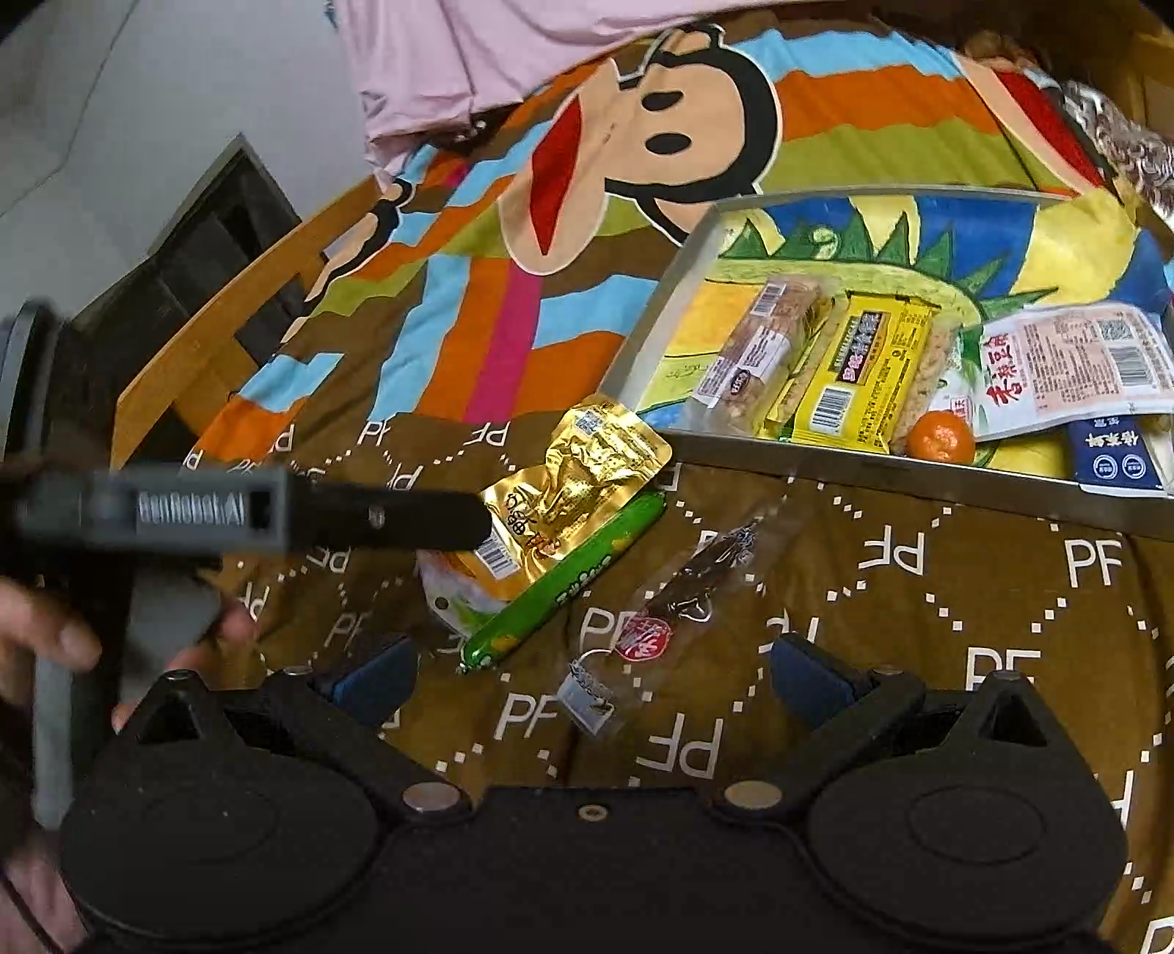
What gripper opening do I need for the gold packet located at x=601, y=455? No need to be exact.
2 in
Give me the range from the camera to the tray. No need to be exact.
7 in
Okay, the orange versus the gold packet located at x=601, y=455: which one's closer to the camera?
the orange
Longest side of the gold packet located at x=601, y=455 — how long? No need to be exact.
5 in
